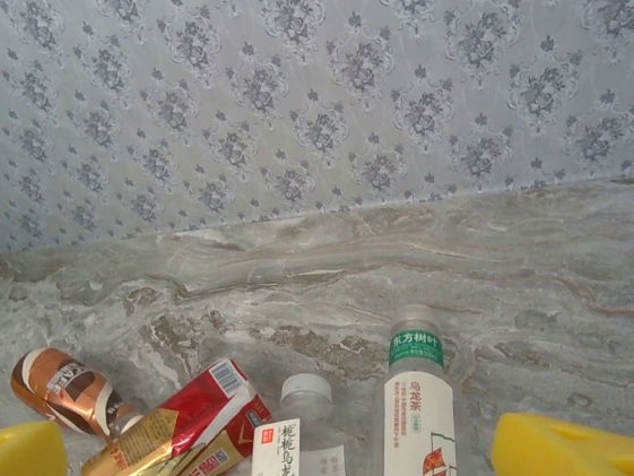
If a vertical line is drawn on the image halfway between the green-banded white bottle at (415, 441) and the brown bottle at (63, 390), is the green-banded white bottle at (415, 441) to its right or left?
right
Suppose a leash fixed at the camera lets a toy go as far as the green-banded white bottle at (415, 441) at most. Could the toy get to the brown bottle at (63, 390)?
no
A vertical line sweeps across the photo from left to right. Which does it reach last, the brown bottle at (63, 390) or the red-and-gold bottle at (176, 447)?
the red-and-gold bottle
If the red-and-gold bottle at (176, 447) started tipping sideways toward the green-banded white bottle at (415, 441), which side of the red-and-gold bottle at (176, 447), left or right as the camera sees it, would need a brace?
right
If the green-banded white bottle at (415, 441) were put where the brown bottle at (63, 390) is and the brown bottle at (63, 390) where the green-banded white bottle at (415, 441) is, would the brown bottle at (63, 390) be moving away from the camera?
no
